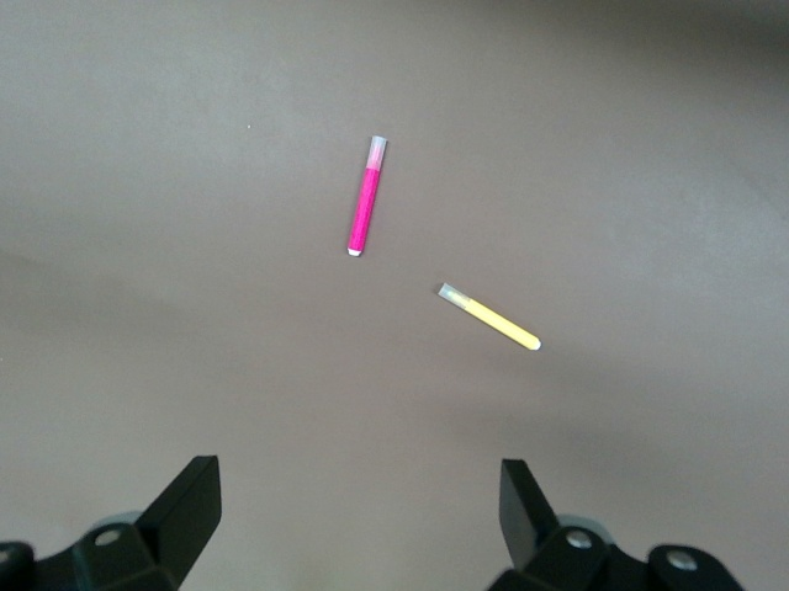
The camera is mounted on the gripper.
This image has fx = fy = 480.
> Would the claim 'the magenta pen at (366, 198) sits to the left of the yellow pen at (490, 318) from the camera's view' be accurate?
yes
> Suppose the image were accidentally flipped horizontally. Would the yellow pen at (490, 318) then show up to the left or right of the magenta pen at (366, 198)?
left
